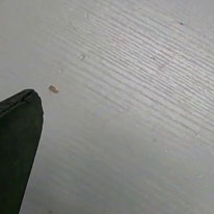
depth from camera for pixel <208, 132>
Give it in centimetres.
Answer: 28.7 cm
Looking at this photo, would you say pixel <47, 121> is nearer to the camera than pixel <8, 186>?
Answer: no
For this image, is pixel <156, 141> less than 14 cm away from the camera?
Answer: no
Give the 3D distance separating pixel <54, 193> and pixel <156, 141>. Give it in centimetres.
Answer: 7.5 cm
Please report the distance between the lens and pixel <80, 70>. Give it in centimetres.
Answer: 28.6 cm
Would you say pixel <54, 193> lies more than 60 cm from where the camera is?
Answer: no
